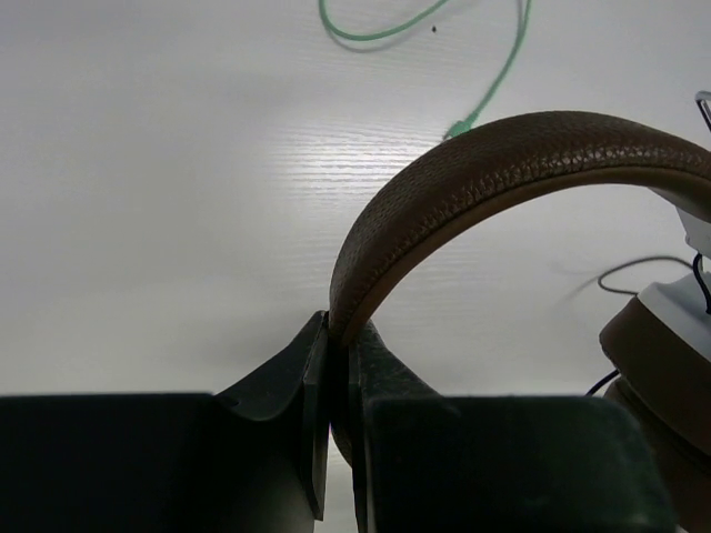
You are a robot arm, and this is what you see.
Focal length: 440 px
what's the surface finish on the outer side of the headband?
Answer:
Grained, leather-like texture
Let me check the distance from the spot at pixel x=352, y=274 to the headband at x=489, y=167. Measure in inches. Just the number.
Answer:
1.6
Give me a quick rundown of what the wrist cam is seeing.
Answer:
A dark two-fingered gripper is holding a pair of brown and white headphones by the band above a pale, shiny tabletop. A green cable with a plug on its end lies at the top of the view, and a thin dark cable is visible on the right near the ear cups. The left side of the table is mostly empty.
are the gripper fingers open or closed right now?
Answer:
Closed on the headband
